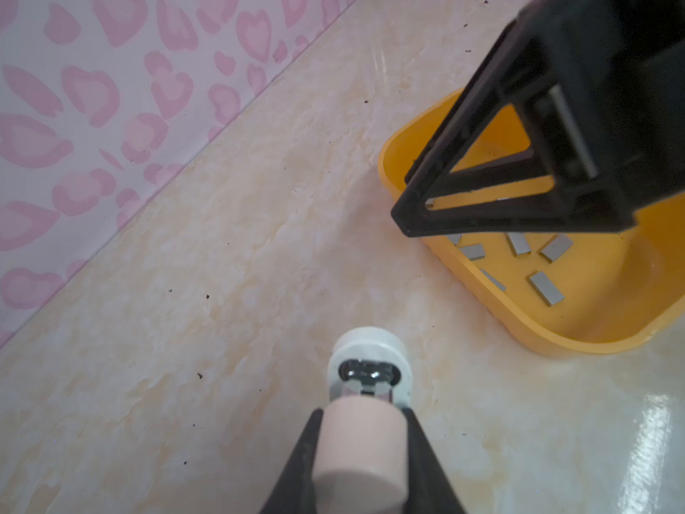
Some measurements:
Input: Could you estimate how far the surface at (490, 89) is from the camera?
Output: 8.8 cm
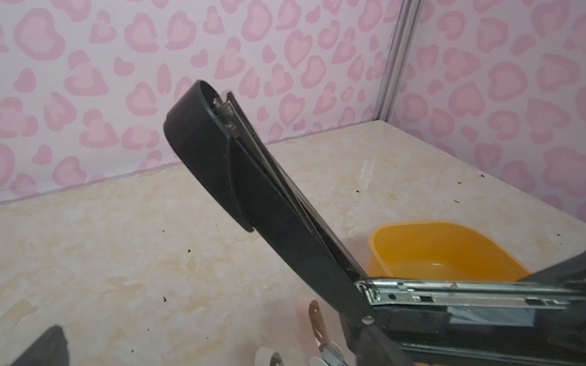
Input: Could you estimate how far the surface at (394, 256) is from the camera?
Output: 51.5 cm
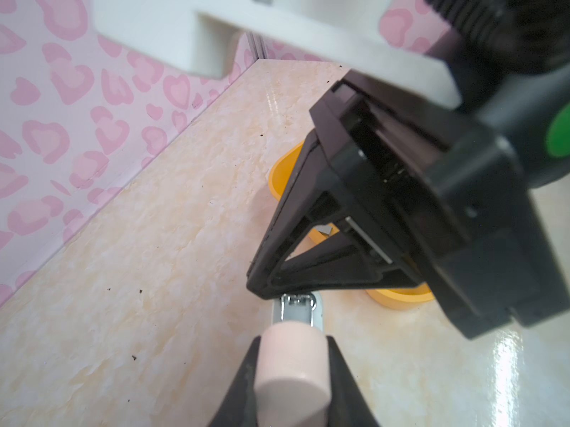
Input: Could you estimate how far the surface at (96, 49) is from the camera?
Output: 43.0 cm
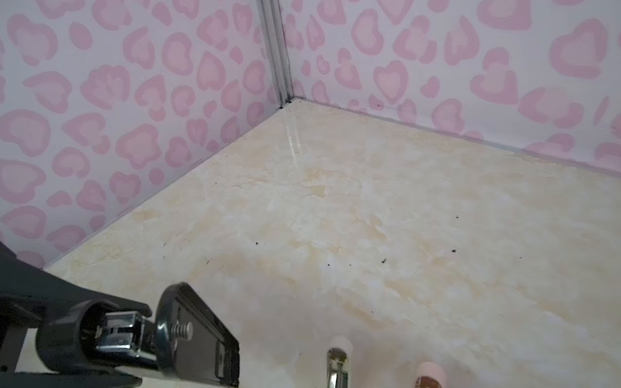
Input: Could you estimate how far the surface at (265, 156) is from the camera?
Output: 63.5 cm
